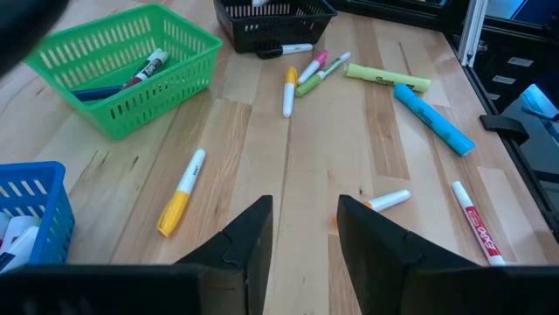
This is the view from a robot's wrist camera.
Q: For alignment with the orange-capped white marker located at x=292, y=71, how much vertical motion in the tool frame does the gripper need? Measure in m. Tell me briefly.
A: 0.039 meters up in the wrist view.
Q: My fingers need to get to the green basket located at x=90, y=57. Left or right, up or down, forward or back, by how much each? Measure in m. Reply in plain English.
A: To get to the green basket: 0.213 meters to the left, 0.057 meters up and 0.219 meters forward.
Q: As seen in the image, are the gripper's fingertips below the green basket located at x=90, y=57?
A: Yes.
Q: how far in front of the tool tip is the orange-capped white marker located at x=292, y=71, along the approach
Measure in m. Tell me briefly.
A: Approx. 0.281 meters.
